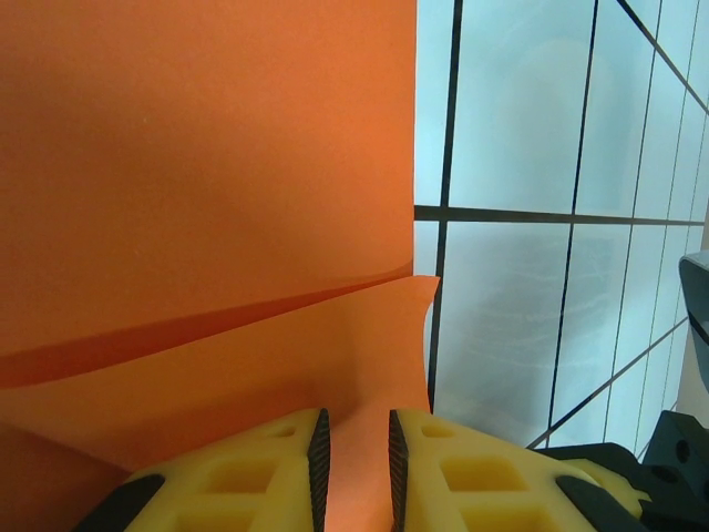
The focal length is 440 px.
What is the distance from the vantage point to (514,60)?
139 mm

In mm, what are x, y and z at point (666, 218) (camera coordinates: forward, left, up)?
(328, -237, 38)

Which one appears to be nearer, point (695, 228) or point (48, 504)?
point (48, 504)

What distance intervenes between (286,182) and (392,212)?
0.032 m

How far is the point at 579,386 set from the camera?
0.757 ft

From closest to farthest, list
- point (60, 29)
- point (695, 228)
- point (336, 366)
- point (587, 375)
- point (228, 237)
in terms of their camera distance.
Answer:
1. point (60, 29)
2. point (228, 237)
3. point (336, 366)
4. point (587, 375)
5. point (695, 228)

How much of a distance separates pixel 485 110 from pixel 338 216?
2.63 inches

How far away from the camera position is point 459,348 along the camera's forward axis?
13.8 centimetres

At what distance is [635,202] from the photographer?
261mm

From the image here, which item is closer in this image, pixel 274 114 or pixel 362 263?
pixel 274 114

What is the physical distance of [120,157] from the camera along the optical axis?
0.063 m

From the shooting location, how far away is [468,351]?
0.464 ft

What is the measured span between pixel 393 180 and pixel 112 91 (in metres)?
0.062

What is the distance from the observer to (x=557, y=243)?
18.3cm

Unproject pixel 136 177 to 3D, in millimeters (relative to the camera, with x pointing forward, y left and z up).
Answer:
(65, 32, 14)

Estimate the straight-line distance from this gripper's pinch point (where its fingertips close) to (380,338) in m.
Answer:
0.022

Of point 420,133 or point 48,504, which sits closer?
point 48,504

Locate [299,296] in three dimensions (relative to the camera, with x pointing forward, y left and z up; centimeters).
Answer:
(9.0, 1.1, -0.6)

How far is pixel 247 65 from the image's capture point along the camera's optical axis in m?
0.075

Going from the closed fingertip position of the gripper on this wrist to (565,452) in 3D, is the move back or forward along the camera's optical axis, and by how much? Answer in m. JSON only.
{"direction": "forward", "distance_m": 0.038}

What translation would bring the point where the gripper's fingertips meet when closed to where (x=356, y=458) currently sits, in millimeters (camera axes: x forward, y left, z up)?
(13, 1, -12)

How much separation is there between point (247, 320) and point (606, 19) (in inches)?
8.15

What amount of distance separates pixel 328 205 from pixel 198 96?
3.3 cm

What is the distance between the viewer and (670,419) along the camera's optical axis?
13.7 centimetres

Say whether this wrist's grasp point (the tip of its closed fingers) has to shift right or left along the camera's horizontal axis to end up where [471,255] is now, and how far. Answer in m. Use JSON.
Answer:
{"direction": "right", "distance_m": 0.035}

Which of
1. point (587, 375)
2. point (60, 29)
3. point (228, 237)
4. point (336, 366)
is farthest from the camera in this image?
point (587, 375)

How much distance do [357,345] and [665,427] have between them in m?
0.110
